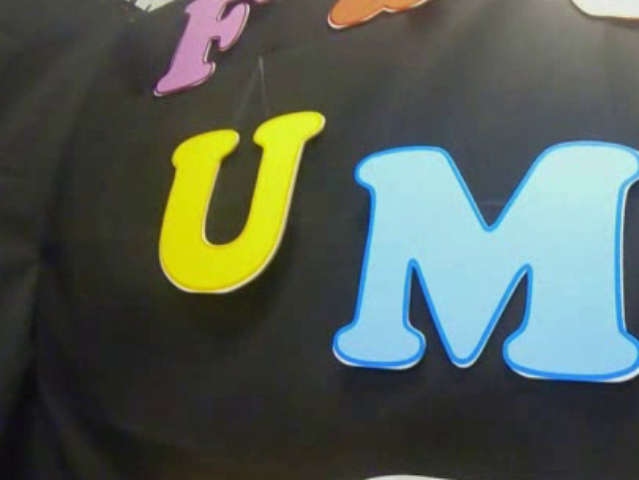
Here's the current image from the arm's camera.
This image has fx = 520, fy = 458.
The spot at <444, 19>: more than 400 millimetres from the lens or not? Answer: yes
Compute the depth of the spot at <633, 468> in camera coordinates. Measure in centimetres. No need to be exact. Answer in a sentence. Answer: The spot at <633, 468> is at a depth of 40 centimetres.
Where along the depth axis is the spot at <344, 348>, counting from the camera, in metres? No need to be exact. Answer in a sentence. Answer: From the viewpoint of this photo, the spot at <344, 348> is 0.58 metres away.
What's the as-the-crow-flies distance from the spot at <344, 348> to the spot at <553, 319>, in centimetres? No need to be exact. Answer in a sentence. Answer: distance from the spot at <344, 348> to the spot at <553, 319> is roughly 25 centimetres
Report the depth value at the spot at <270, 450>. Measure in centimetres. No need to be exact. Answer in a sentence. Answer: The distance between the lens and the spot at <270, 450> is 65 centimetres.
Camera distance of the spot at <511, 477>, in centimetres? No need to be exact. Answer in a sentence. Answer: From where the picture was taken, the spot at <511, 477> is about 46 centimetres away.
